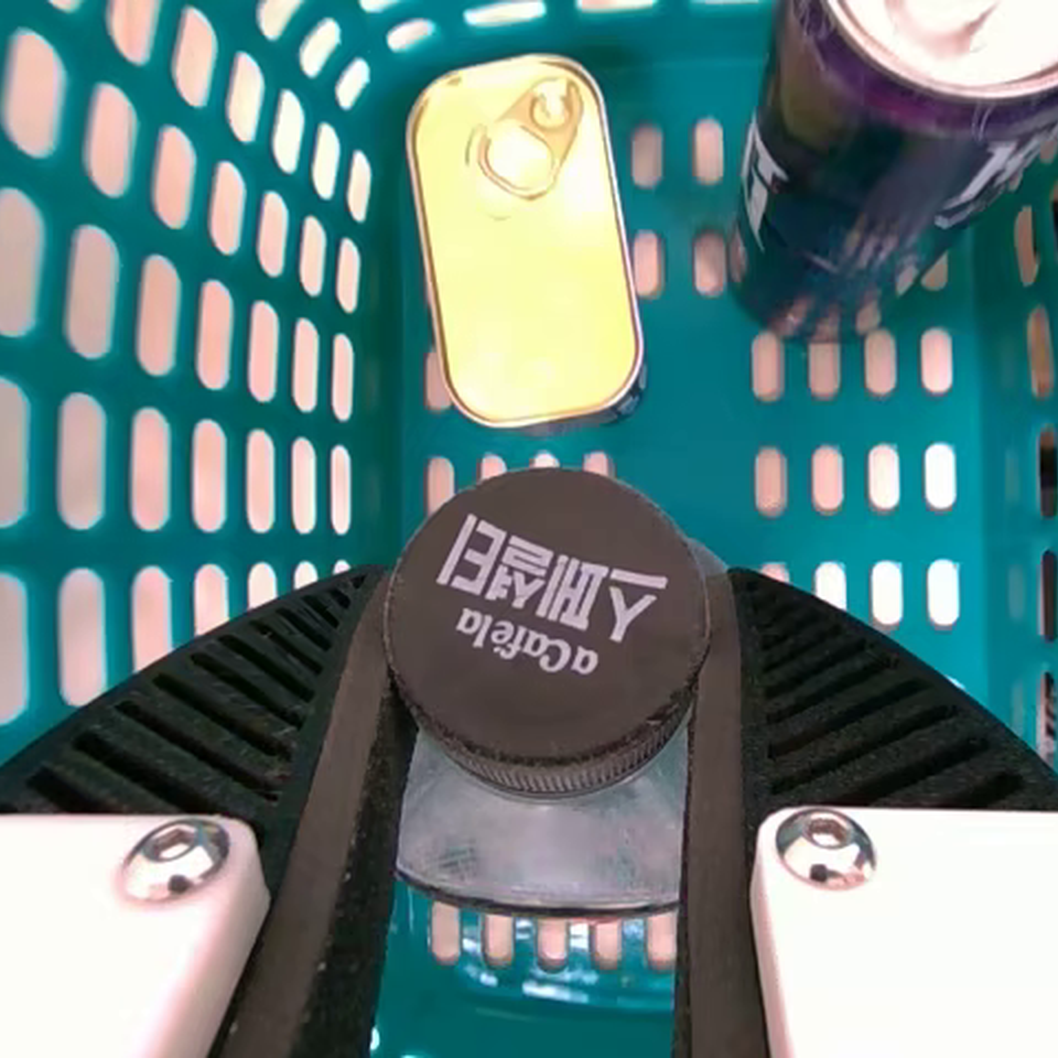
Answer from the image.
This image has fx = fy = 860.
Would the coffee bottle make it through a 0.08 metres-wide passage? Yes
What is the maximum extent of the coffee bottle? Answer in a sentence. That's around 0.058 metres.
